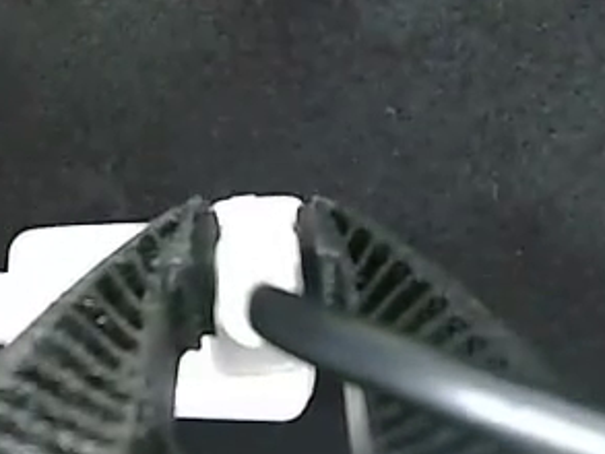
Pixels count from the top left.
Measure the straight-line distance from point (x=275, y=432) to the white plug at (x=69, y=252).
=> It comes to 0.048 metres.
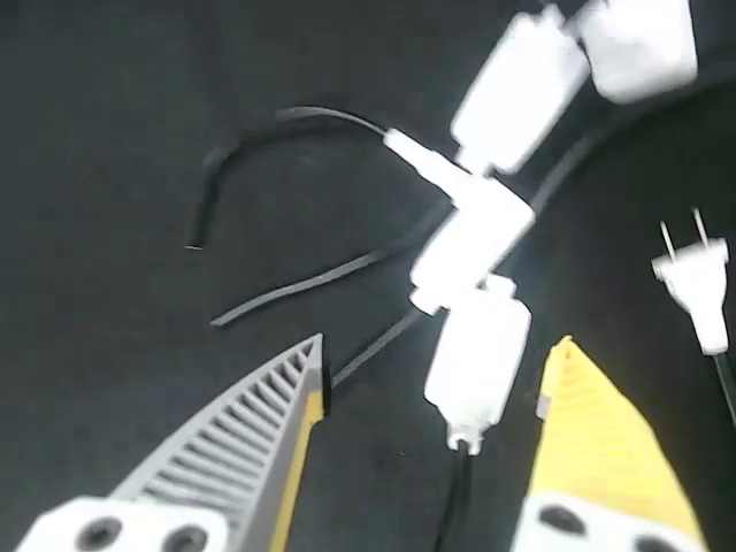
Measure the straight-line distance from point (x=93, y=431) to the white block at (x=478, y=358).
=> It comes to 0.183 metres.
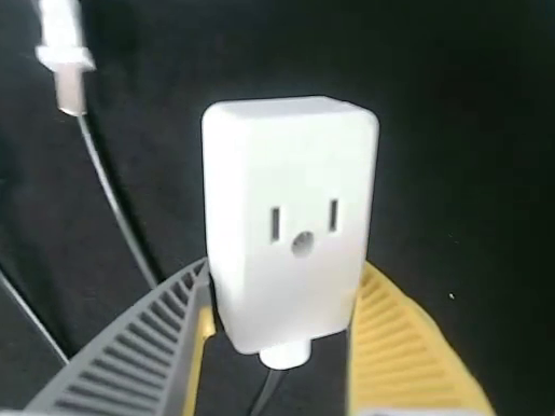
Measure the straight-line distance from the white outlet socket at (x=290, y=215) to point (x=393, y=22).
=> It comes to 0.078 metres.
